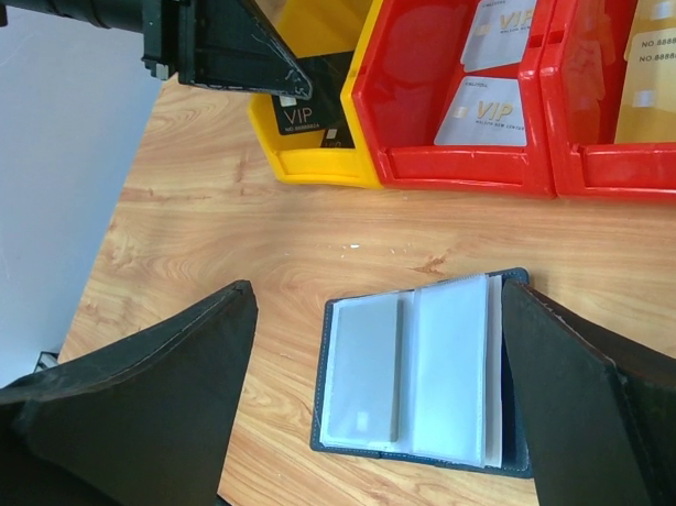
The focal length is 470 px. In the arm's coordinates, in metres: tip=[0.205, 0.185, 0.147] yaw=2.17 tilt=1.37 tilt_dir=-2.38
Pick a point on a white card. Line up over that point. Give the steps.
White card: pixel (483, 120)
Going straight down, the gripper lands at: (532, 360)
Error right in the image ≈ -0.006 m
Error up in the image ≈ 0.154 m
Image right, in the arm's axes = (cos(yaw), sin(yaw)) = (cos(2.17), sin(2.17)) = (-0.564, 0.826)
Image up, in the arm's axes = (-sin(yaw), cos(yaw)) = (-0.826, -0.564)
Move = error right · image right + error up · image up = -0.006 · (-0.564, 0.826) + 0.154 · (-0.826, -0.564) = (-0.124, -0.092) m
New position = tip + move = (0.205, 0.185) + (-0.124, -0.092) = (0.081, 0.093) m
Distance to move = √((-0.124)² + (-0.092)²) = 0.154 m
Lined up before the move (within 0.02 m)? 0.154 ≥ 0.02, so no
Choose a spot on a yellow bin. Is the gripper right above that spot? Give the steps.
Yellow bin: pixel (322, 26)
Going straight down, the gripper lands at: (532, 360)
Error right in the image ≈ -0.123 m
Error up in the image ≈ 0.288 m
Image right, in the arm's axes = (cos(yaw), sin(yaw)) = (cos(2.17), sin(2.17)) = (-0.564, 0.826)
Image up, in the arm's axes = (-sin(yaw), cos(yaw)) = (-0.826, -0.564)
Move = error right · image right + error up · image up = -0.123 · (-0.564, 0.826) + 0.288 · (-0.826, -0.564) = (-0.169, -0.264) m
New position = tip + move = (0.205, 0.185) + (-0.169, -0.264) = (0.036, -0.079) m
Distance to move = √((-0.169)² + (-0.264)²) = 0.313 m
Lined up (within 0.02 m)? 0.313 ≥ 0.02, so no
